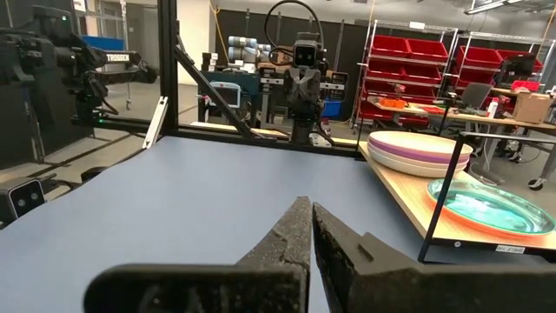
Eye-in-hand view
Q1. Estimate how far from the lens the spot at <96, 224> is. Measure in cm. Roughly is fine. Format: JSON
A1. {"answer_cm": 37}

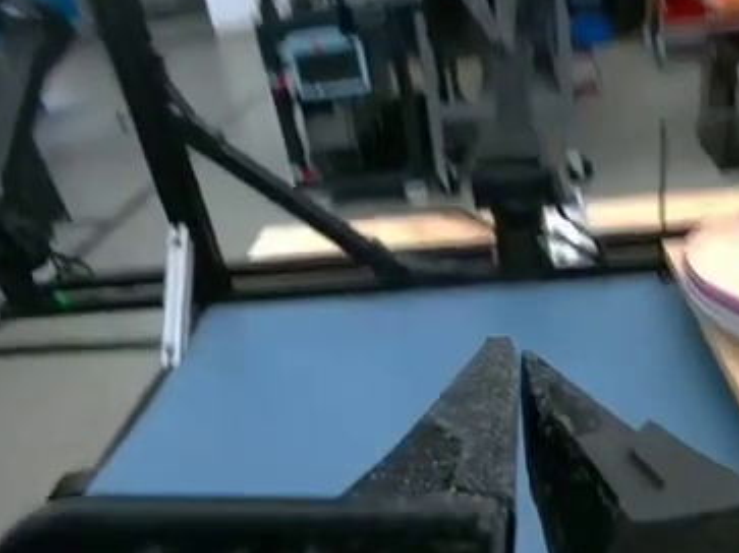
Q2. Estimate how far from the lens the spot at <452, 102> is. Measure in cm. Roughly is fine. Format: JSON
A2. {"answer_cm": 281}

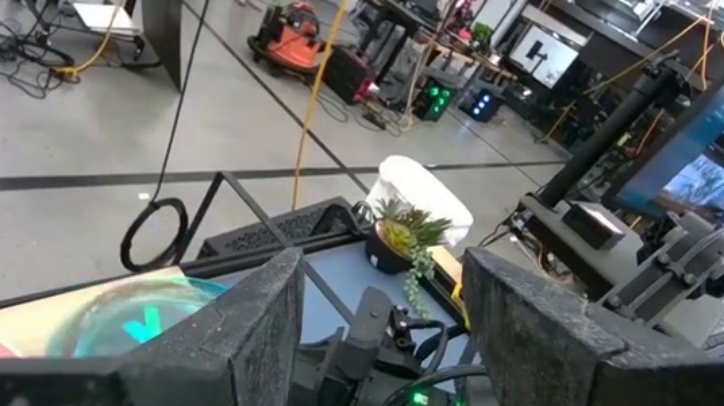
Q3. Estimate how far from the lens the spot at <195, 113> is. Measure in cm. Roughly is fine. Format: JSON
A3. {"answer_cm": 262}

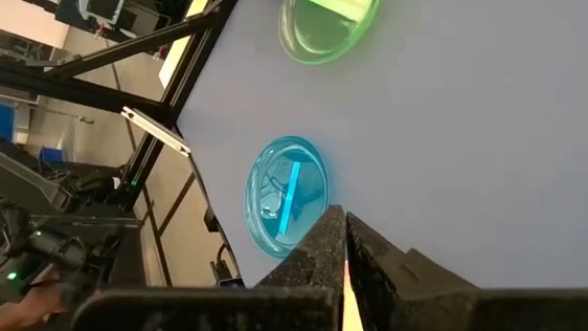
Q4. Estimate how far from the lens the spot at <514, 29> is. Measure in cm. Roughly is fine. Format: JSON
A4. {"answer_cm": 28}

